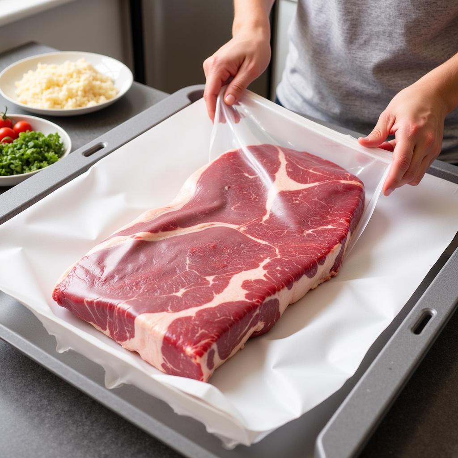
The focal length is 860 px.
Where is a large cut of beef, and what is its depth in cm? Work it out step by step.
Pixel: (217, 259)
Edges: (94, 325), (357, 179)
Span in pixels = √((357 - 94)² + (325 - 179)²) = 301 px
Actual span ≈ 36.2 cm
Distance from the camera = focal length · actual span / span in pixels = 860 · 36.2 / 301 = 103.4 cm
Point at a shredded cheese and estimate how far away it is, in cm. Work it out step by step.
Pixel: (65, 86)
Edges: (16, 88), (113, 85)
Span in pixels = √((113 - 16)² + (88 - 85)²) = 97 px
Actual span ≈ 15.7 cm
Distance from the camera = focal length · actual span / span in pixels = 860 · 15.7 / 97 = 139.2 cm
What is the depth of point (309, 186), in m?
1.16
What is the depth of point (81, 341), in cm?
94.2
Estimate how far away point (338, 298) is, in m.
1.05
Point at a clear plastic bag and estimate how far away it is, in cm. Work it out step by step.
Pixel: (293, 137)
Edges: (216, 111), (383, 180)
Span in pixels = √((383 - 216)² + (180 - 111)²) = 181 px
Actual span ≈ 26.1 cm
Distance from the camera = focal length · actual span / span in pixels = 860 · 26.1 / 181 = 124.0 cm
